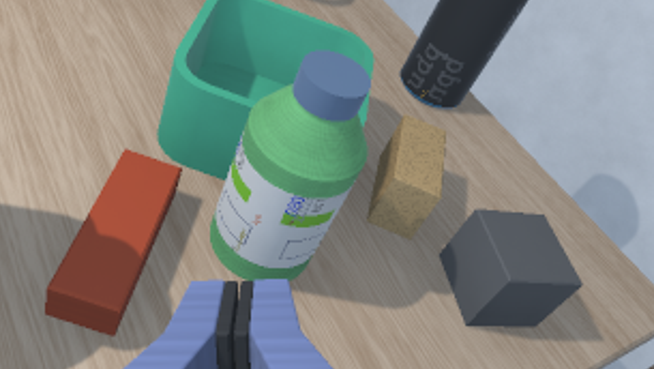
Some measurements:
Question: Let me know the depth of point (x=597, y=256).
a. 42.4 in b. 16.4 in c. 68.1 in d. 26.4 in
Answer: b

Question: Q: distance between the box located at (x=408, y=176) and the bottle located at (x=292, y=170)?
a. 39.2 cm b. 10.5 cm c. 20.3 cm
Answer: b

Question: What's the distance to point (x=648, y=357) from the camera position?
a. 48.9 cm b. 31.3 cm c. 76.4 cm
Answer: c

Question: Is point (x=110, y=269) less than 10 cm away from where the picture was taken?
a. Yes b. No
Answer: b

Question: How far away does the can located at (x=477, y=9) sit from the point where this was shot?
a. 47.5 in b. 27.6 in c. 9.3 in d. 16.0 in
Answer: d

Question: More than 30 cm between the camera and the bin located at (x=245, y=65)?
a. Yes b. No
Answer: a

